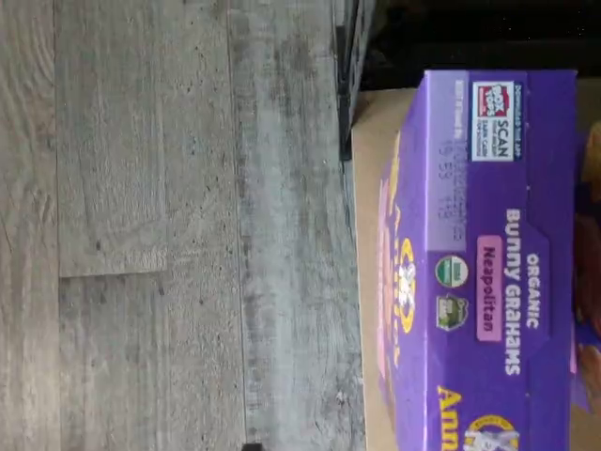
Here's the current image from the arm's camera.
the surface at (x=243, y=120)-the surface at (x=505, y=278) closer to camera: the surface at (x=505, y=278)
the surface at (x=382, y=23) distance to camera: 13 inches
the surface at (x=439, y=420) z distance from camera: 7 inches
farther item, the surface at (x=60, y=373) vs the surface at (x=542, y=138): the surface at (x=60, y=373)
the surface at (x=470, y=192) z distance from camera: 7 inches
point-to-point distance the surface at (x=382, y=23)–the surface at (x=439, y=420): 9 inches
